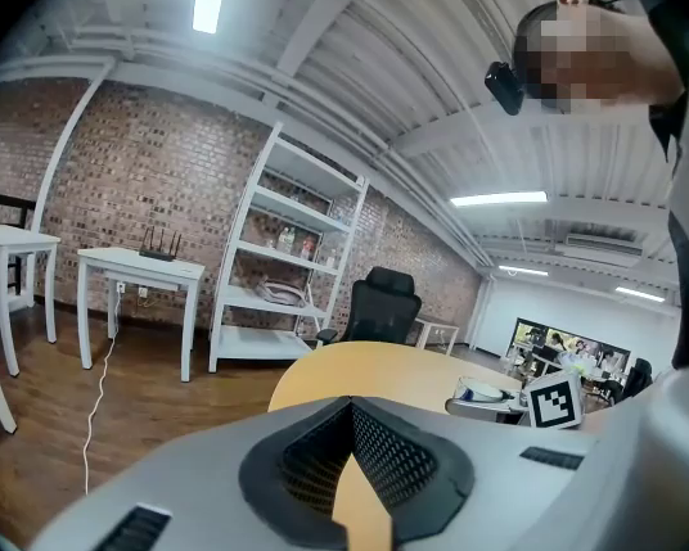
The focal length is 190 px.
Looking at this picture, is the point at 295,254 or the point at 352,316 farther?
the point at 295,254

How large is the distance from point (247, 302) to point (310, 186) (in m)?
1.38

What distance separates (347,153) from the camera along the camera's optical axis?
91.03 inches

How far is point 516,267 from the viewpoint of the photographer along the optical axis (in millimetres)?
3656

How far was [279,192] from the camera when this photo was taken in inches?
76.38

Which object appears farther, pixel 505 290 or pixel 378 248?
pixel 505 290

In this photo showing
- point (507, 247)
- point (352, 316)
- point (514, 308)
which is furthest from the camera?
point (514, 308)

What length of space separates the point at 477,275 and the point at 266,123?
6060 millimetres

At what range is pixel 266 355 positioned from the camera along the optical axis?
1.42 meters

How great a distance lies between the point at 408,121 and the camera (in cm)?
187.6

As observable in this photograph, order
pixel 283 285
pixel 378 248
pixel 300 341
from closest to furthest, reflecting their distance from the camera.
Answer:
pixel 283 285 → pixel 300 341 → pixel 378 248

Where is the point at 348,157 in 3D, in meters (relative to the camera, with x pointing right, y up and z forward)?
(0.047, 1.505, 2.324)

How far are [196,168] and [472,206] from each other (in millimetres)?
3807

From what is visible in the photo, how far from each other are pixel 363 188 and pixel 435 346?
3861mm

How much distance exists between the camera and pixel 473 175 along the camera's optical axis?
7.589 feet

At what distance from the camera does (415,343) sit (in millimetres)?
3707

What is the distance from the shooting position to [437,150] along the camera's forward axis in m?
2.17

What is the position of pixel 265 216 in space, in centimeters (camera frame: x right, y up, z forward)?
(-79.3, 60.5, 189.4)

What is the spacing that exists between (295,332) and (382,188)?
2.24 m

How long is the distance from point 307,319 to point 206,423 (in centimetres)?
149.8

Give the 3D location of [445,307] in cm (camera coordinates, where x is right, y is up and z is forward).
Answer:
(235.1, -71.8, 418.1)

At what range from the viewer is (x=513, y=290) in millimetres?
4252

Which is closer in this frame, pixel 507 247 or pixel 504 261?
pixel 507 247
